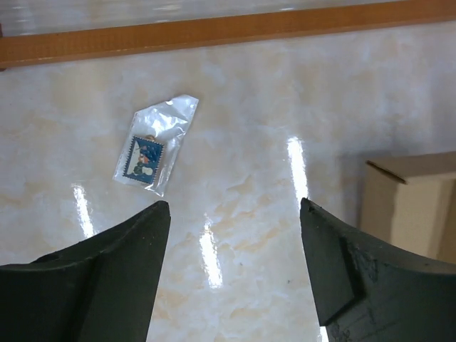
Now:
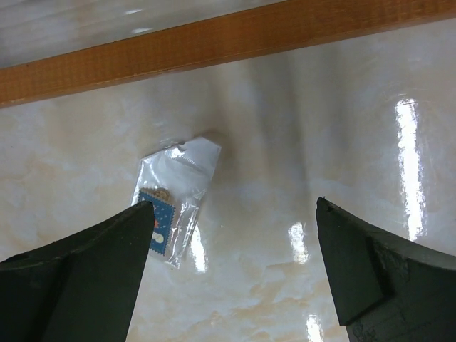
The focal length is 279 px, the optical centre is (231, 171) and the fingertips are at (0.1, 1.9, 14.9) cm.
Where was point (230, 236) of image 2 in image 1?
[201, 167]
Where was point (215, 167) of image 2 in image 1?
[193, 115]
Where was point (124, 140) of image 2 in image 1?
[121, 99]
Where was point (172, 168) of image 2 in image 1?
[160, 118]
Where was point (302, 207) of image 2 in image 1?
[248, 144]
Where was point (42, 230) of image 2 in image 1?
[31, 179]
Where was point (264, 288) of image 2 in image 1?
[225, 206]
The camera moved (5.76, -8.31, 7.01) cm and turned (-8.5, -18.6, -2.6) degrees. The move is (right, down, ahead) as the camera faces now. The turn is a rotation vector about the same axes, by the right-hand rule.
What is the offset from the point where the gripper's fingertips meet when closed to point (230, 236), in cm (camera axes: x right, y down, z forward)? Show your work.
In image 1: (201, 167)
Lens distortion: small
Corrected for the turn = (201, 167) rotated by (8.5, 18.6, 2.6) degrees = (294, 125)
Parallax in y = 125 - 236 = -111 px
Pixels from centre = 125 - 171 = -46 px
Depth = (focal length × move down - pixels from centre × move ahead) / parallax = (279 × (-8.31) - (-46) × 7.01) / (-111) = (-2318.49 - (-322.46)) / (-111) = -1996.03 / (-111) = 18.0 cm
Right of the camera = (x - centre x) × depth / focal length = (230 - 231) × 18.0 / 279 = -0.1 cm
Down from the camera = (y - centre y) × depth / focal length = (236 - 171) × 18.0 / 279 = 4.2 cm
From the fingertips = (right, down, depth) - fingertips = (-0.1, 4.2, 18.0) - (0.1, 1.9, 14.9) = (-0.2, 2.3, 3.1) cm
Would closing now pinch that exact spot? no
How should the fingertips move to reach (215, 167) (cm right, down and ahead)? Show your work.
In image 1: (193, 115)
Lens distortion: small
Corrected for the turn = (193, 115) rotated by (8.5, 18.6, 2.6) degrees = (289, 69)
Parallax in y = 69 - 167 = -98 px
Pixels from centre = 69 - 171 = -102 px
Depth = (focal length × move down - pixels from centre × move ahead) / parallax = (279 × (-8.31) - (-102) × 7.01) / (-98) = (-2318.49 - (-715.02)) / (-98) = -1603.47 / (-98) = 16.4 cm
Right of the camera = (x - centre x) × depth / focal length = (215 - 231) × 16.4 / 279 = -0.9 cm
Down from the camera = (y - centre y) × depth / focal length = (167 - 171) × 16.4 / 279 = -0.2 cm
From the fingertips = (right, down, depth) - fingertips = (-0.9, -0.2, 16.4) - (0.1, 1.9, 14.9) = (-1.0, -2.1, 1.5) cm
Would closing now pinch that exact spot? no
